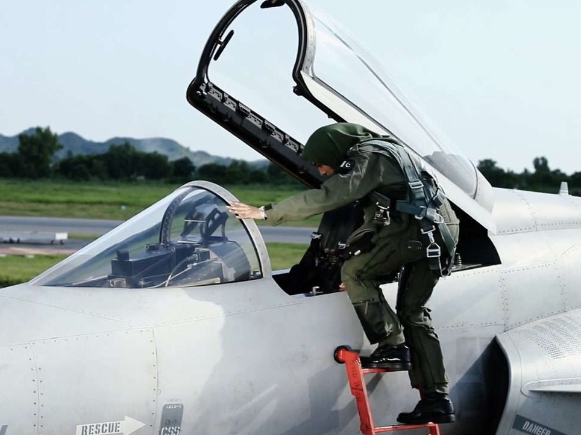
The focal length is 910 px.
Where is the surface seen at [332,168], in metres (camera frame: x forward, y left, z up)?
(5.39, -0.25, 0.29)

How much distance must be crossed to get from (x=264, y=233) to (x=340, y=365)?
87.1 feet

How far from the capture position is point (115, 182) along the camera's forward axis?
68312 millimetres

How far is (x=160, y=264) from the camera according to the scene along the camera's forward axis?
17.2ft

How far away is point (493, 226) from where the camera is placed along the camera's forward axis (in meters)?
6.22

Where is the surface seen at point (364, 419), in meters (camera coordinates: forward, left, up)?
(5.05, -0.41, -1.12)

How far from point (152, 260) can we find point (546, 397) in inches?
101

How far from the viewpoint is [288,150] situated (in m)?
6.49

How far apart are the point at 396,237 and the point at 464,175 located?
1.25m

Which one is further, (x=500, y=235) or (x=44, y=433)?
(x=500, y=235)

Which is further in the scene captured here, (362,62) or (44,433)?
(362,62)

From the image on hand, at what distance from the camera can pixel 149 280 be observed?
16.9 feet

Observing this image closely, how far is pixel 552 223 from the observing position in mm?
6753

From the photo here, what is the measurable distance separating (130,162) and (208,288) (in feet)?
216

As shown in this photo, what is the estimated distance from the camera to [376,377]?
5.34m

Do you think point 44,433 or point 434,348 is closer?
point 44,433

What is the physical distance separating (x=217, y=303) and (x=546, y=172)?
35292 millimetres

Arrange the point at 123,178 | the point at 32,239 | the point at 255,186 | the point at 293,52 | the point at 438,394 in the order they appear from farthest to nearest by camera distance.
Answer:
the point at 123,178, the point at 255,186, the point at 32,239, the point at 293,52, the point at 438,394

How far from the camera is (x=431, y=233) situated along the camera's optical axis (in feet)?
17.0

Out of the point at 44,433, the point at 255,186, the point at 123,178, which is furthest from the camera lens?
the point at 123,178

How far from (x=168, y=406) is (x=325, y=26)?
269cm

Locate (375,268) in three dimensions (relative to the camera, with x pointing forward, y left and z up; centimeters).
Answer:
(525, -49, -30)

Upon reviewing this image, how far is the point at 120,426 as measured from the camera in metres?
4.57
